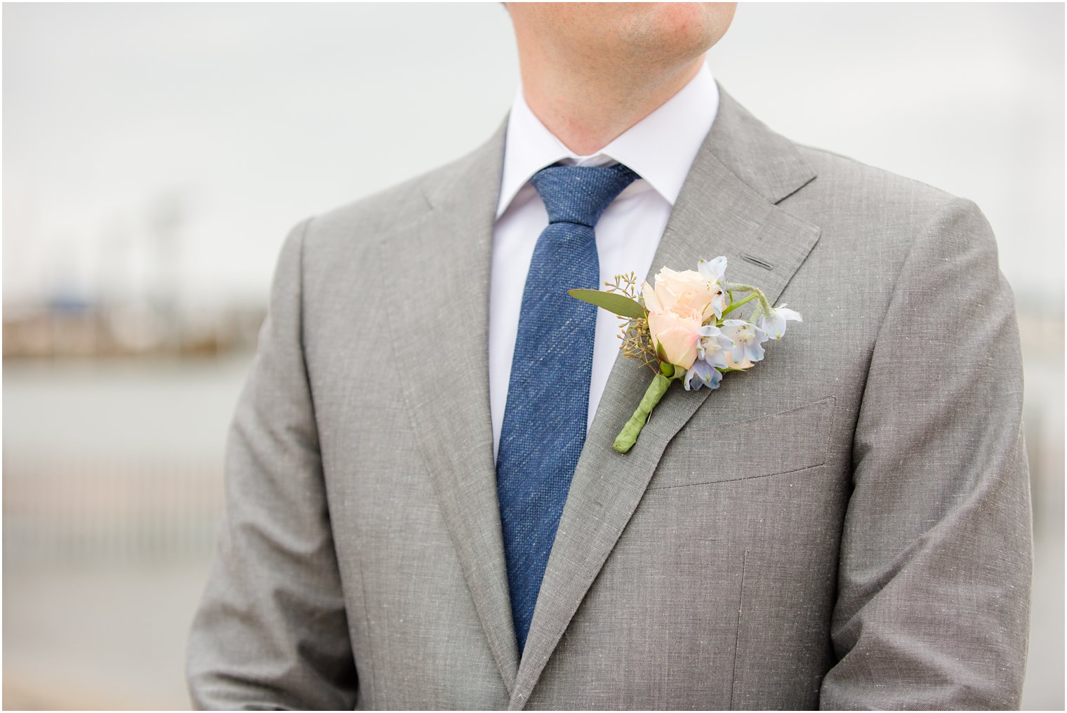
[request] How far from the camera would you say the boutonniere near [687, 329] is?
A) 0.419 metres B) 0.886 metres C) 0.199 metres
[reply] B)
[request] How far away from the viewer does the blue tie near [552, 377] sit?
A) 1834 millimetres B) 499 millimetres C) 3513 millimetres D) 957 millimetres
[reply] D)
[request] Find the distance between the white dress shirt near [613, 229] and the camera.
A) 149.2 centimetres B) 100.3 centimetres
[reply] B)
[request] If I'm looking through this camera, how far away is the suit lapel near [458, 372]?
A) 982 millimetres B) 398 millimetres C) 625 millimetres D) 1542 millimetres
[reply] A)
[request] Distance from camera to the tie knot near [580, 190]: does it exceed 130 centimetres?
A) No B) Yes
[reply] A)
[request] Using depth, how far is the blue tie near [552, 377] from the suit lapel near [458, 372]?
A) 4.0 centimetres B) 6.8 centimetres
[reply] B)
